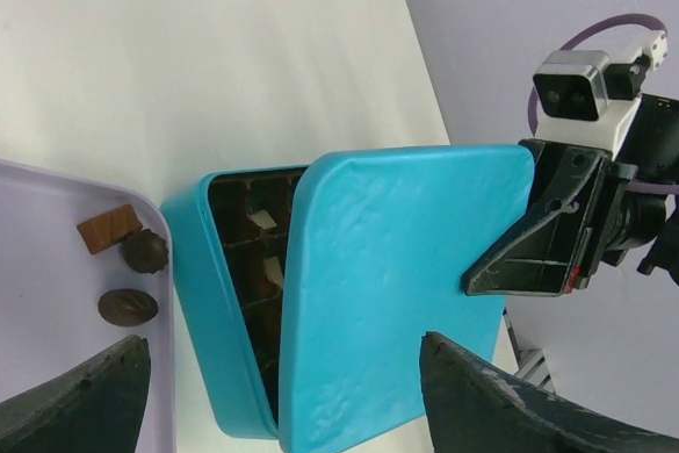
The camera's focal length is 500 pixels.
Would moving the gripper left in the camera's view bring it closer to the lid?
no
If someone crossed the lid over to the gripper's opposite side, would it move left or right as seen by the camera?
left
